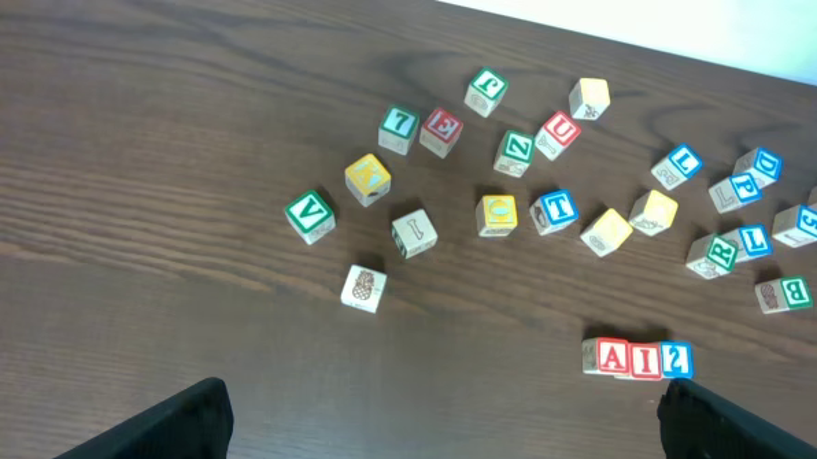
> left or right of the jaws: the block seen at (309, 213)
left
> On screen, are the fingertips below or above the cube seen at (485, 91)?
below
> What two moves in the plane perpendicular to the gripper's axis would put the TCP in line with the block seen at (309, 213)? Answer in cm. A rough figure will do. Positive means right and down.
(-11, 7)
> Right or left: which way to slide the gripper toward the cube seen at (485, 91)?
right
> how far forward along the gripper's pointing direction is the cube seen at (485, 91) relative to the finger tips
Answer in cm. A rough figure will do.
39
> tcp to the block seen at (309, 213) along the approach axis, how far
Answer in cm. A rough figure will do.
28
